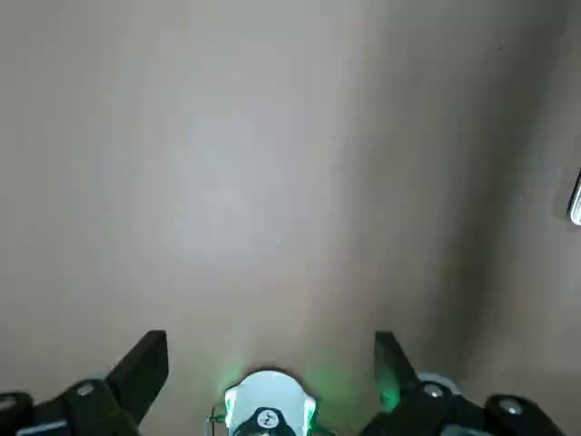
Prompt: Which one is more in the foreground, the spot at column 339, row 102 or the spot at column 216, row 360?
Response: The spot at column 339, row 102.

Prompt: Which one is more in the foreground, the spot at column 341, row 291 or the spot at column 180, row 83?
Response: The spot at column 180, row 83.

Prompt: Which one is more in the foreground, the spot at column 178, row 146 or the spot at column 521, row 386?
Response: The spot at column 178, row 146.

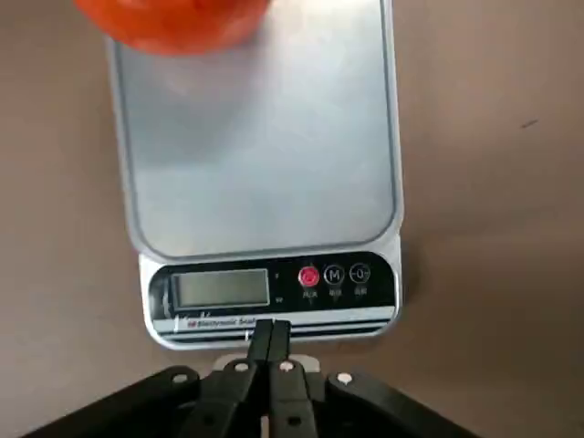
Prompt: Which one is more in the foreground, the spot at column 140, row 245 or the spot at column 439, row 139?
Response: The spot at column 140, row 245.

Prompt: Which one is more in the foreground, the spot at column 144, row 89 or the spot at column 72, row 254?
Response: The spot at column 144, row 89.

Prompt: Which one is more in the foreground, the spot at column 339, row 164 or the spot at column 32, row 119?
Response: The spot at column 339, row 164.

